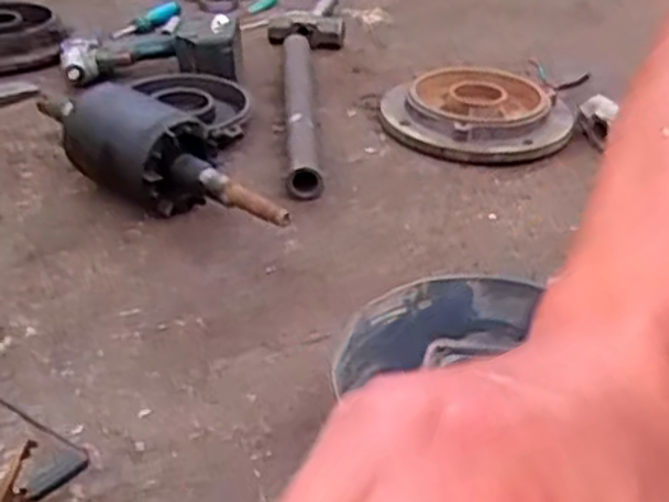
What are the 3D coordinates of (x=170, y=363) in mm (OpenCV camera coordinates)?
(-137, 94, 751)

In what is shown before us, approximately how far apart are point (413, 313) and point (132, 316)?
272 millimetres

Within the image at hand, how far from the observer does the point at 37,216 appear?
3.106 feet

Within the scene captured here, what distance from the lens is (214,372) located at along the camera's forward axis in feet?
2.421

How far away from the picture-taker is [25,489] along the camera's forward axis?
0.605 m

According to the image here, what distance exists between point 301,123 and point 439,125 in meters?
0.165

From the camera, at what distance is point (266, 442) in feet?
2.198

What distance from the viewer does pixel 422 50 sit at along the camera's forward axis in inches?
51.60

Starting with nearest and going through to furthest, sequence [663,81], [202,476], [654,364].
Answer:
[654,364] → [663,81] → [202,476]

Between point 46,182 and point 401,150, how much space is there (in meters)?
0.408

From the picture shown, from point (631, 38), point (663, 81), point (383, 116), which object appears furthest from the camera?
point (631, 38)

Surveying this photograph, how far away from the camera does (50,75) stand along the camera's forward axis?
1248 millimetres

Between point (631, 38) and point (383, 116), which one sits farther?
point (631, 38)

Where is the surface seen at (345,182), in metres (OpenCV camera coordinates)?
(0.012, -0.076, 0.994)

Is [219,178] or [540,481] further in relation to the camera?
[219,178]

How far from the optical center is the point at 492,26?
1371 millimetres

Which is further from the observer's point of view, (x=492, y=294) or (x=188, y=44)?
(x=188, y=44)

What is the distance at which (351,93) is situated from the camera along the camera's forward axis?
1.226 meters

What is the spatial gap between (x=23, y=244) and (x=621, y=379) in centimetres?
77.8

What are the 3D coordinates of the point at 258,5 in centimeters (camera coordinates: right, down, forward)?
(-12.5, -40.5, 146.5)

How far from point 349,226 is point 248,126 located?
22.1 centimetres

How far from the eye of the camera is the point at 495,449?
0.174 meters

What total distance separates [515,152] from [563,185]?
0.273ft
